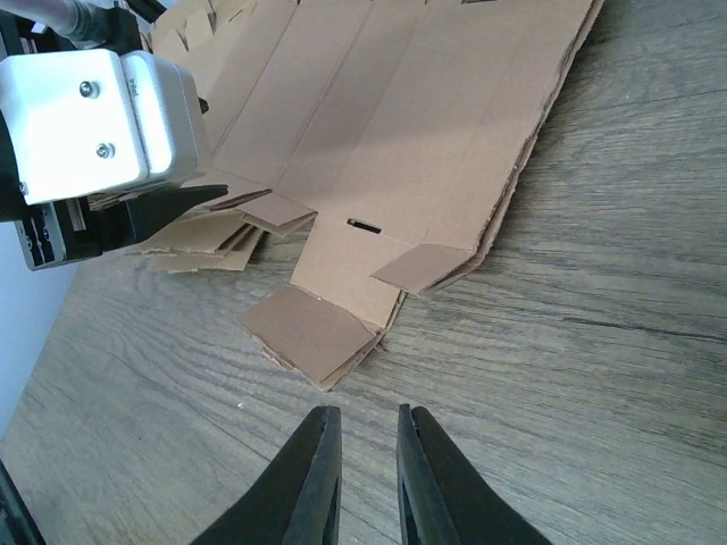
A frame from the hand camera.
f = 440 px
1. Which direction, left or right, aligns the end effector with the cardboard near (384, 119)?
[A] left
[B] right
[B]
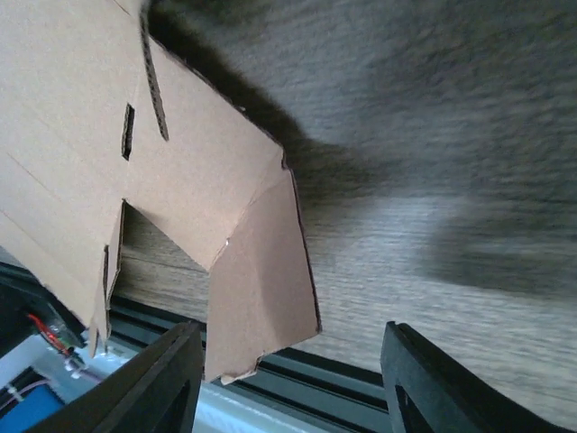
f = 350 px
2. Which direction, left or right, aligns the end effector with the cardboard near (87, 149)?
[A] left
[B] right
[A]
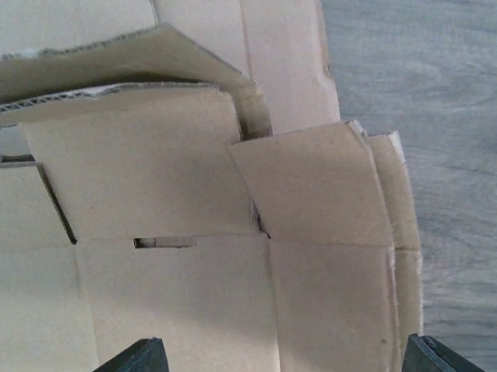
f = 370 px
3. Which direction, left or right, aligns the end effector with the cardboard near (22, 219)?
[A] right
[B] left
[B]
